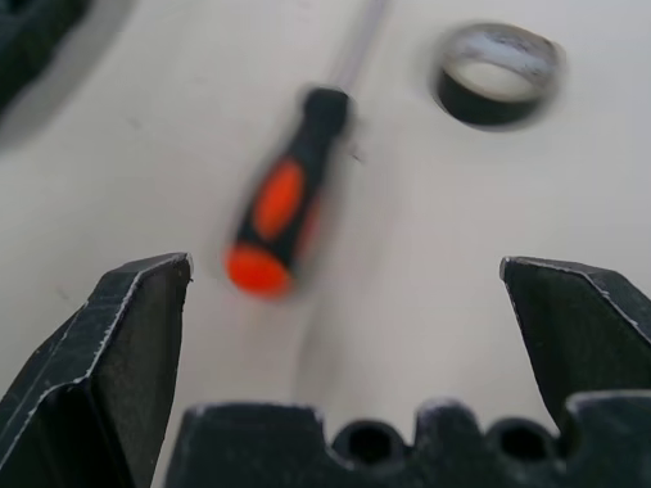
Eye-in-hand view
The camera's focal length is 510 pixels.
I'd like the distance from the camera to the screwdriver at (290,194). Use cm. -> Approx. 18 centimeters.
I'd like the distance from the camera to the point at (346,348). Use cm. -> Approx. 16 centimeters.
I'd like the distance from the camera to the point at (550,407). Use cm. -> Approx. 9 centimeters.
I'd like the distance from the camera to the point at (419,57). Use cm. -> Approx. 24 centimeters.
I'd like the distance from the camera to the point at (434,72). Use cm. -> Approx. 23 centimeters.
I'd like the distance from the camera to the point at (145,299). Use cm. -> Approx. 7 centimeters.
